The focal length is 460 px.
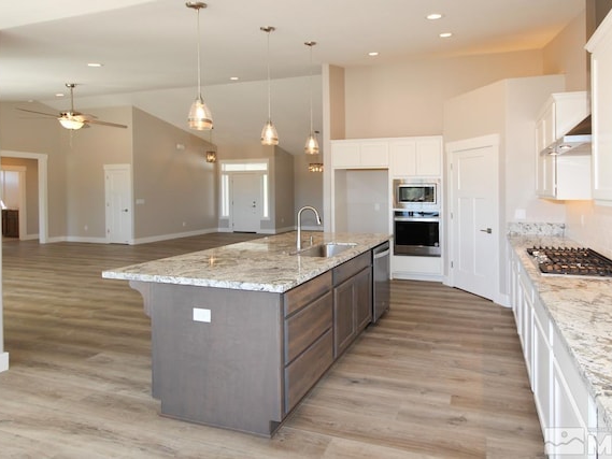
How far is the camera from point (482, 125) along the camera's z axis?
19.5 feet

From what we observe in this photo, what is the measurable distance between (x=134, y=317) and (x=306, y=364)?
10.00 feet

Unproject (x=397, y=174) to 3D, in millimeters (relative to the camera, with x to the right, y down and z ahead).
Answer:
(1436, -861, 7150)

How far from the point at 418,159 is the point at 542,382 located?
16.5 feet

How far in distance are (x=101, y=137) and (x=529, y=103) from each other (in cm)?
1091

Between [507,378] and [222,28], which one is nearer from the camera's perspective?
[507,378]

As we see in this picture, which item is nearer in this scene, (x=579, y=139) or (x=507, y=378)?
(x=579, y=139)

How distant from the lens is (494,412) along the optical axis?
2.91m

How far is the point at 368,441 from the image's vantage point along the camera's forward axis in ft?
8.55

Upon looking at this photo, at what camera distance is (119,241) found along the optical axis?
12.6m

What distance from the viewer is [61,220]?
42.9ft

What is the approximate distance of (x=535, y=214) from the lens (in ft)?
17.8

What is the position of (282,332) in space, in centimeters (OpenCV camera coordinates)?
(-14, 60, 264)

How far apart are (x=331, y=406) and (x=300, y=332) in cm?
59

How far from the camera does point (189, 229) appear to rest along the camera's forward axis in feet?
48.1

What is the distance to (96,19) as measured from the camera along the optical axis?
4972mm

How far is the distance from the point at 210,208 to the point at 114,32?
10291 mm

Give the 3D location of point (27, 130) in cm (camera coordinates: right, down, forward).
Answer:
(-712, -253, 1177)

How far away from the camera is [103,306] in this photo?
19.0ft

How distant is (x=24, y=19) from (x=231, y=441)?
398 cm

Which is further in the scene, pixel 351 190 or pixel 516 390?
pixel 351 190

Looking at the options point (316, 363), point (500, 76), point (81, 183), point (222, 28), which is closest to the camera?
point (316, 363)

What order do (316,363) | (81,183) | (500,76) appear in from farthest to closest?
(81,183)
(500,76)
(316,363)
